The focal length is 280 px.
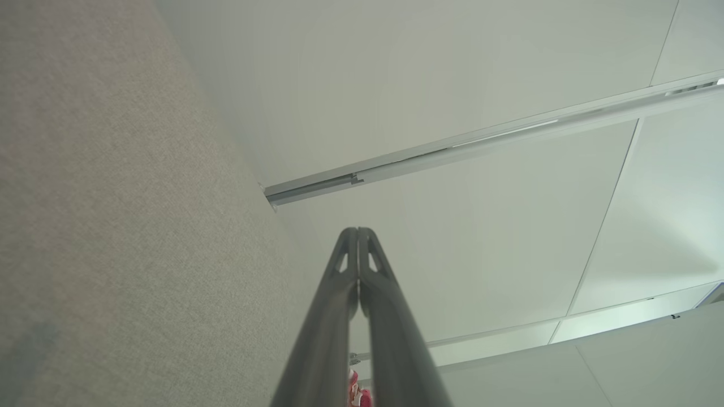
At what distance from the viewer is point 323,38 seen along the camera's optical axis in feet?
1.823

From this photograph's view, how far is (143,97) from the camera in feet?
0.740

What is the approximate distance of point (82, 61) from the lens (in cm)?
17.5

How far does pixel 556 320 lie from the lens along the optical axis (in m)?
1.250

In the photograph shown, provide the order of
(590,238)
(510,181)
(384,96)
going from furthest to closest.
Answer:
(590,238) > (510,181) > (384,96)

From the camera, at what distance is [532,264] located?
3.356ft

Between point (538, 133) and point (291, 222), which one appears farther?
point (291, 222)

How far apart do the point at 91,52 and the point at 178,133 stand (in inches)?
3.36

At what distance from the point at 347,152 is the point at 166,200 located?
21.32 inches

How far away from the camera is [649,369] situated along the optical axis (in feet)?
3.784

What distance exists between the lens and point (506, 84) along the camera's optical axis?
648mm

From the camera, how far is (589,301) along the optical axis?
1152 mm

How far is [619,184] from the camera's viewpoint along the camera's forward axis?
2.598 feet

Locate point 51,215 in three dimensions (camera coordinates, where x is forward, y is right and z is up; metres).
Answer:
(0.137, -0.162, 0.000)

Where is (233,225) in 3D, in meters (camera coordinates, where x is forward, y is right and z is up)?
(0.311, -0.144, -0.011)

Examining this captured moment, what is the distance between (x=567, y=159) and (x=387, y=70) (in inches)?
22.26

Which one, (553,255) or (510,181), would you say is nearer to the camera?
(510,181)

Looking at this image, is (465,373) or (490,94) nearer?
(490,94)

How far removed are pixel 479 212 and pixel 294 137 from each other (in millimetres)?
597

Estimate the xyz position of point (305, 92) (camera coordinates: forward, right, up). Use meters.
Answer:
(0.619, -0.127, 0.276)

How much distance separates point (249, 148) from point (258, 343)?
527 millimetres

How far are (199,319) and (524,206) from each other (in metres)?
0.908

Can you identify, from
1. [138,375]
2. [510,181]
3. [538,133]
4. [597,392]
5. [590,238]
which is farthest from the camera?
[597,392]
